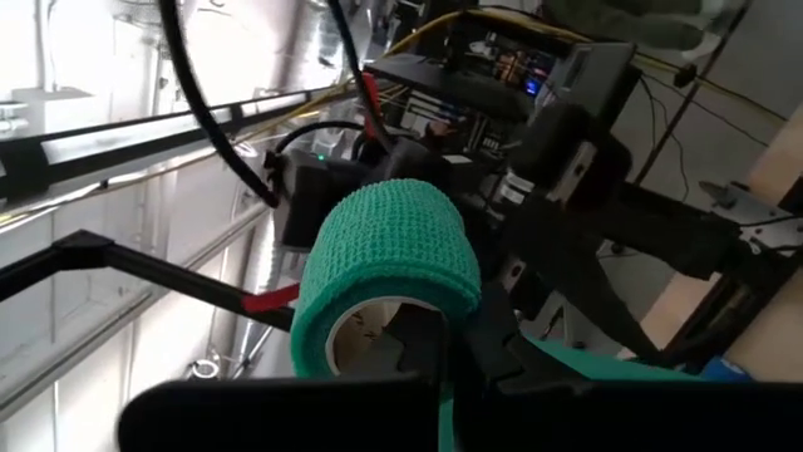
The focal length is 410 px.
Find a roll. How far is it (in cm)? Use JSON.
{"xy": [392, 255], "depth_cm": 8.9}
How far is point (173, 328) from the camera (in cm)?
379.6
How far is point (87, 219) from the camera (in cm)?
237.5
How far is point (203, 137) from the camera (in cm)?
191.9
